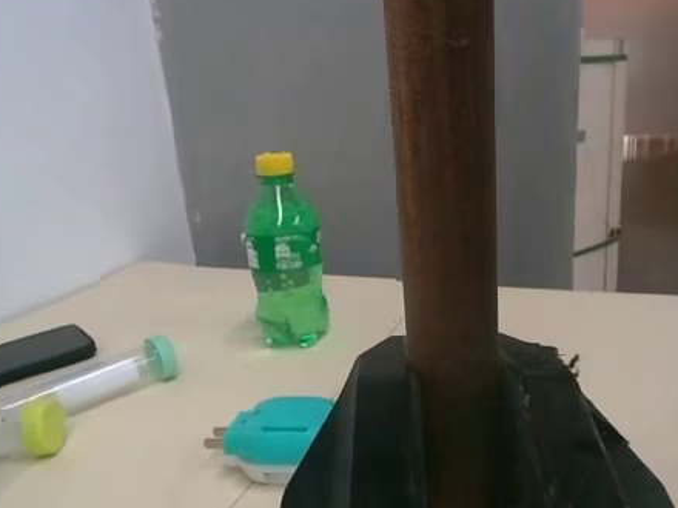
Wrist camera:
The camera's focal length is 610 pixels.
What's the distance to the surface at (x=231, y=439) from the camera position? 357 mm
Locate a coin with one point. I can't answer that: there isn't a coin in the photo.
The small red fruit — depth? The camera can't see the small red fruit from here.
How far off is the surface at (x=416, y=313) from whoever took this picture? 77 mm
